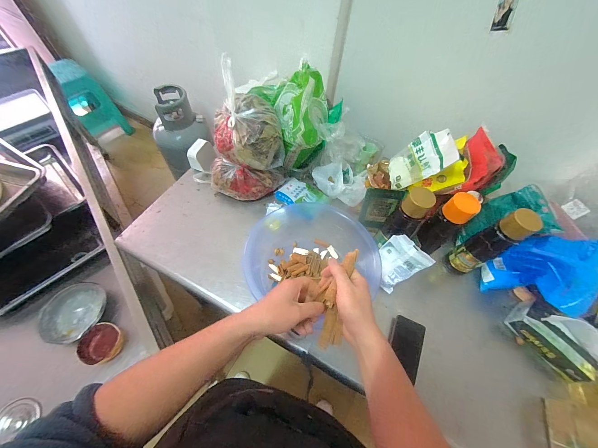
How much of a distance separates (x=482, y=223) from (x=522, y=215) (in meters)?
0.164

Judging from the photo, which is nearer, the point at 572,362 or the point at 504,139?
the point at 572,362

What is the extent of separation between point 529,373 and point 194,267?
855 millimetres

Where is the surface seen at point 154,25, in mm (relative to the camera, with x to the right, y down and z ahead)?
(-639, -881, 1115)

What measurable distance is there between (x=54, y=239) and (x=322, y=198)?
82.6 centimetres

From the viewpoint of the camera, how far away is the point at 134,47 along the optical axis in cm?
114.5

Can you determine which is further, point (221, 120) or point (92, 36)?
point (92, 36)

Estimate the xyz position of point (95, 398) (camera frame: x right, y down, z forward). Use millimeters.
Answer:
(-229, 196, 283)

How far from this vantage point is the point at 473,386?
0.633m

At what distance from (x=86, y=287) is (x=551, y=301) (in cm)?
121.6

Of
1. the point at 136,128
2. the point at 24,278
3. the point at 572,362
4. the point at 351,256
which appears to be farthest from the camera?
the point at 136,128

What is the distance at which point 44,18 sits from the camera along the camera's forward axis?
89.4 centimetres

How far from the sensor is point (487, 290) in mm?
675

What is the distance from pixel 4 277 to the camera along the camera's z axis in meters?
0.664

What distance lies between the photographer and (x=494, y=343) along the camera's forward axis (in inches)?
25.28

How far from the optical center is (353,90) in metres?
0.993

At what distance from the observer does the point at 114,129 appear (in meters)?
1.292

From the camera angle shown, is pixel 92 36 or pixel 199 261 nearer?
pixel 199 261

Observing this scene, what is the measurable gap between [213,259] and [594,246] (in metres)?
0.917

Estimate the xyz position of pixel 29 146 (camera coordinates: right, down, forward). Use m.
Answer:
(-0.823, -0.237, 0.770)

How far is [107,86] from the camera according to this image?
118.5 centimetres

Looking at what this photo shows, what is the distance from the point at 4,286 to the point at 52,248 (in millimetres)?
137

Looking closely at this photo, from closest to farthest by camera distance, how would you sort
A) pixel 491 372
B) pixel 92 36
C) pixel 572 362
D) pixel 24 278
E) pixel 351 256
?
pixel 351 256
pixel 572 362
pixel 491 372
pixel 24 278
pixel 92 36
